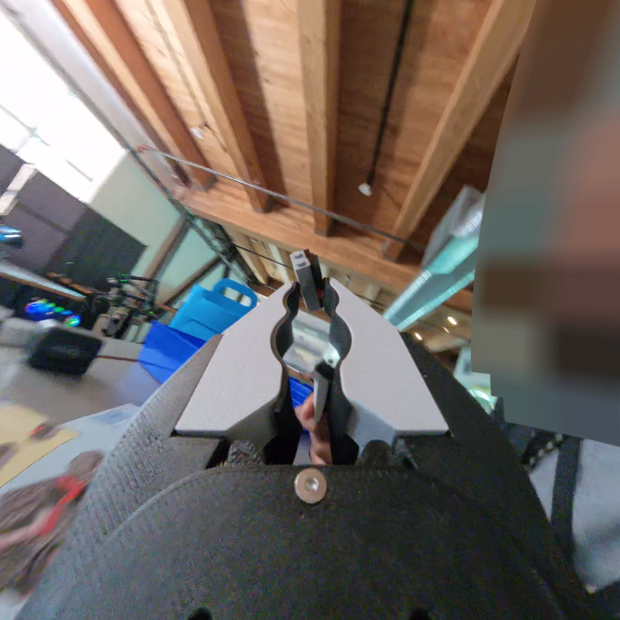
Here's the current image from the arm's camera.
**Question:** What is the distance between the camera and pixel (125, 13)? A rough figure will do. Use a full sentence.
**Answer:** The estimated depth of pixel (125, 13) from the camera is 2.6 m.

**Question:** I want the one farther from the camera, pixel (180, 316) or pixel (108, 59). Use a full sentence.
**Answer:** When pixel (180, 316) and pixel (108, 59) are compared by camera distance, the farther is pixel (108, 59).

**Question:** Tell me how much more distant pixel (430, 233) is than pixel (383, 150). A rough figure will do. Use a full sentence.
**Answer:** The offset in depth of pixel (430, 233) relative to pixel (383, 150) is 0.9 m.

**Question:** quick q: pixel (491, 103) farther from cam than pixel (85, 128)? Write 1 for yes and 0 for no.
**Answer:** 0

